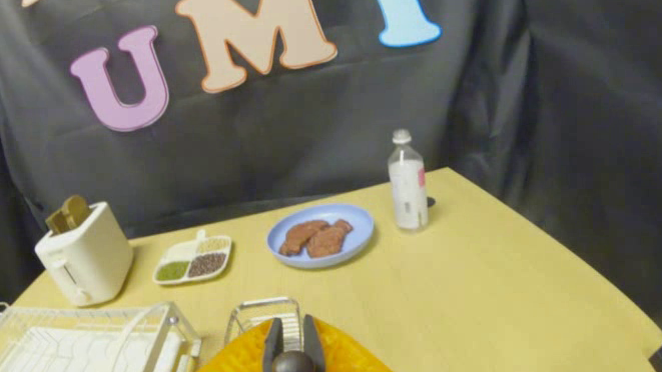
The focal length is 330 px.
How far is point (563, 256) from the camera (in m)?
0.368
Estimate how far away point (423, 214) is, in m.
0.553
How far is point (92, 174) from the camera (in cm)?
89.1
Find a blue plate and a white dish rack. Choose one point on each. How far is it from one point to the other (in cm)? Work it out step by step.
Blue plate: pixel (325, 212), depth ~ 67.4 cm
White dish rack: pixel (63, 364), depth ~ 36.7 cm
Gap in the image plane ~ 52.8 cm
Depth gap = 67.4 - 36.7 = 30.7 cm
Straight-line distance = sqrt(gap in the image plane**2 + depth gap**2) = sqrt(52.8**2 + 30.7**2) = 61.1 cm
